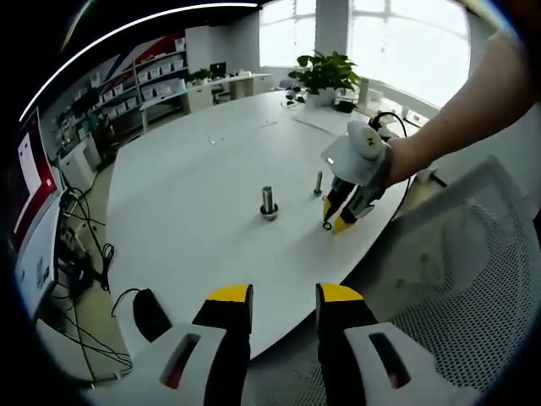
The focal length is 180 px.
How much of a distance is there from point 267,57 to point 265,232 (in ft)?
14.18

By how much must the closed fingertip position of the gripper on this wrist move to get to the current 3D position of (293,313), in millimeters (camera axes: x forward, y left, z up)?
(104, -20, -107)

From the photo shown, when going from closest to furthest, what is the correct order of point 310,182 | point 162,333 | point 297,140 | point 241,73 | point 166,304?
1. point 162,333
2. point 166,304
3. point 310,182
4. point 297,140
5. point 241,73

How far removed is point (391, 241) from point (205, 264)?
1.188ft

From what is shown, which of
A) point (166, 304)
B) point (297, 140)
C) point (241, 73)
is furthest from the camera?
point (241, 73)

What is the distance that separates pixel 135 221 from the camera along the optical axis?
34.2cm

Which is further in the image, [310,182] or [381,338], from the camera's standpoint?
[310,182]

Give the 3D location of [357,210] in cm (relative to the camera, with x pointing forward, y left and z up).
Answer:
(26.4, -11.8, -0.7)

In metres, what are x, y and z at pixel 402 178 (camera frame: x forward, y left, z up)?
(0.212, -0.174, 0.038)

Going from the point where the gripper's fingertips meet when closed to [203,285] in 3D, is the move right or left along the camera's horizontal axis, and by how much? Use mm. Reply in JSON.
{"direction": "left", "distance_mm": 127}

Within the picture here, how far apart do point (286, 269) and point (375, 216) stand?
0.22 m

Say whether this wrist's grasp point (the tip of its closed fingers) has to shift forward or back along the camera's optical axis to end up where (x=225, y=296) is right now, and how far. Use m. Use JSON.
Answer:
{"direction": "back", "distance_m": 0.036}

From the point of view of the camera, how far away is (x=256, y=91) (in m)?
2.84

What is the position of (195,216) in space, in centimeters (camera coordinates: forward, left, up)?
(35.5, 18.6, -2.4)

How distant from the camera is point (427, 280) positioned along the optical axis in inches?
7.42

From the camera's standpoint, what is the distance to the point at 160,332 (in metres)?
0.17

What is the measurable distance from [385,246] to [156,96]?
219.72 inches

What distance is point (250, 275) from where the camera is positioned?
10.69 inches

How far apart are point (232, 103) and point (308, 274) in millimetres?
1159

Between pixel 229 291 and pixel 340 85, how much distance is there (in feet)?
3.56

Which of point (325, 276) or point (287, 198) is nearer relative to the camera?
point (325, 276)

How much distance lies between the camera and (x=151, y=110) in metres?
3.43

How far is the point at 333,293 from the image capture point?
0.09 meters

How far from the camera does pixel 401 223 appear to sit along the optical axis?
332 mm

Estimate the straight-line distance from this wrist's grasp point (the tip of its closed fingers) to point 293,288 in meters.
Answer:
0.15

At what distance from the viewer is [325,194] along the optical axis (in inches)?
15.78
